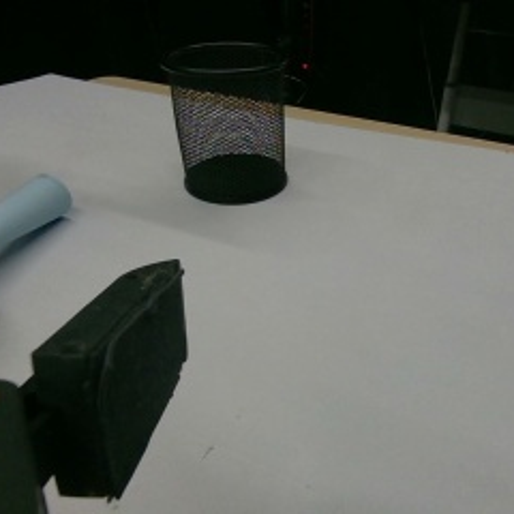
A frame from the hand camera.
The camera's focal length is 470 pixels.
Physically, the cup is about 0.125 m in length.
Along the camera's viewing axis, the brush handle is 0.295 m out.
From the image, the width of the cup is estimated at 0.076 m.
